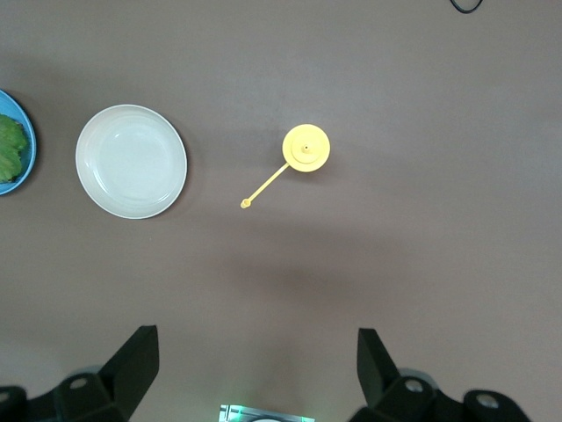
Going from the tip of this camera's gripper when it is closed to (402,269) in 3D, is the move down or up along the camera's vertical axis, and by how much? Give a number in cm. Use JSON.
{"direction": "down", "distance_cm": 4.6}

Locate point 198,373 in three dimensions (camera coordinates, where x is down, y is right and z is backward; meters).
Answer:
(0.326, -0.171, -0.685)

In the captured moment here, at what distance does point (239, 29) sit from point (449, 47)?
354mm

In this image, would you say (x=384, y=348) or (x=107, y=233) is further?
(x=107, y=233)

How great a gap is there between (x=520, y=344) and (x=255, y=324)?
51.2 cm

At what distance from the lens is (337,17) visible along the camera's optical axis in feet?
1.843

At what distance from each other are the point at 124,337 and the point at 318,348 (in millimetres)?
388

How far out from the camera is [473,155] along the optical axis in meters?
0.592

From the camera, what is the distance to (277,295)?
2.132ft

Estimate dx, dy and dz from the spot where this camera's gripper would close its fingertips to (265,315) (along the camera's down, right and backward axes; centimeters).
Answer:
(13.9, -2.3, -49.4)

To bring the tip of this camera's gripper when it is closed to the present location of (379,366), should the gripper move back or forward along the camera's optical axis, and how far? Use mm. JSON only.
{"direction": "back", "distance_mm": 47}

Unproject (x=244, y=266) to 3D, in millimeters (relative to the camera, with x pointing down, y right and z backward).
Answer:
(103, -73, -642)

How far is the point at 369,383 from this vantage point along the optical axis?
5.00 inches

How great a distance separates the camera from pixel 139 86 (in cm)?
59.2

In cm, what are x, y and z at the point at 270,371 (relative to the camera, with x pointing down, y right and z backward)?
(31.8, -2.4, -67.8)

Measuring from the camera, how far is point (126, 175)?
0.614 metres

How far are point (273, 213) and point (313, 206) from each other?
7.3cm

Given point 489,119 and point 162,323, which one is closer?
point 489,119

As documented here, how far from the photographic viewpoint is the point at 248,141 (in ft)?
1.975

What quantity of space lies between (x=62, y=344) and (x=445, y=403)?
794 mm

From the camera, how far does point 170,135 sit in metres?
0.593

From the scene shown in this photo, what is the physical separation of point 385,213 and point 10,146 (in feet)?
2.210

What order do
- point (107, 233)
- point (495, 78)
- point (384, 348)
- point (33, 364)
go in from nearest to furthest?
point (384, 348), point (495, 78), point (107, 233), point (33, 364)

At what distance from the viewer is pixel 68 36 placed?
582 mm

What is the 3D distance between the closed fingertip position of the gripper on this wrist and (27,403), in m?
0.090

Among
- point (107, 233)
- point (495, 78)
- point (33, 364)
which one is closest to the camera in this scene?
point (495, 78)
